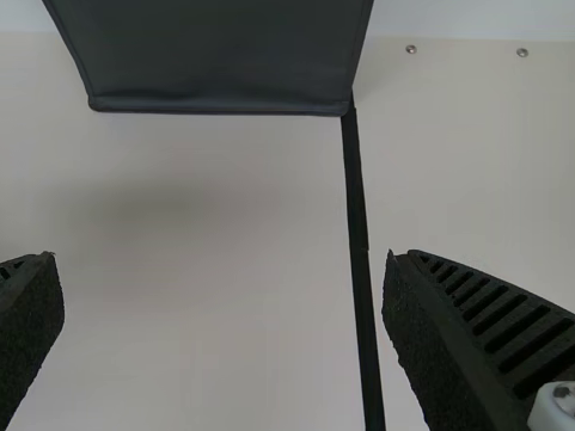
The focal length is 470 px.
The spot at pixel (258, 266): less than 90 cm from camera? Yes.
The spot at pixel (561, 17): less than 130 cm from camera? Yes.
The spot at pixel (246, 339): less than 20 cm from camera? No.
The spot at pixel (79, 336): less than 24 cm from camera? No.
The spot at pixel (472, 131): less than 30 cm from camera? No.
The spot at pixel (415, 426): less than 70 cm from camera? Yes.
